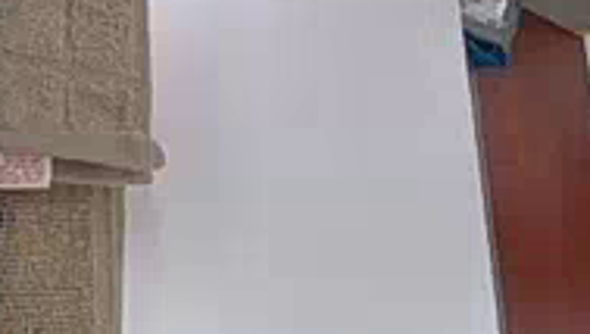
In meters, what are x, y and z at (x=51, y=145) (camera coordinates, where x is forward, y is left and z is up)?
(0.217, 0.080, 0.007)

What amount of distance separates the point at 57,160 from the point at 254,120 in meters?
0.10

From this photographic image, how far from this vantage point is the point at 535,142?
240.4cm

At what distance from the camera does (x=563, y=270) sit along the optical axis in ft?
7.83

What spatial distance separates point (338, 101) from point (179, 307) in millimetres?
139

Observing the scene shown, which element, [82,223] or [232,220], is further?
[232,220]

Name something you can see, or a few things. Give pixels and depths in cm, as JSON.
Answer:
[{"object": "small white label", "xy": [7, 170], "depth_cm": 20.6}]

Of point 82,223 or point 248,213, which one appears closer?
point 82,223

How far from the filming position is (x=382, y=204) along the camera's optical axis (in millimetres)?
357

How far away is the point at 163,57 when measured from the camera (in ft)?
0.90

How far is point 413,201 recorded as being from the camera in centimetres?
37.6

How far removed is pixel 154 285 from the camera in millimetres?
257

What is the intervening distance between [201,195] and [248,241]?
0.03m

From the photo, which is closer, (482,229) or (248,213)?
(248,213)

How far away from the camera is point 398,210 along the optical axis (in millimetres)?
366

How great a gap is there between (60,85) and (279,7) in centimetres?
13.4

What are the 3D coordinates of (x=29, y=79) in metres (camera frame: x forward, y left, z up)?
(0.221, 0.090, 0.029)

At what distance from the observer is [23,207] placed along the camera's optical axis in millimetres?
223
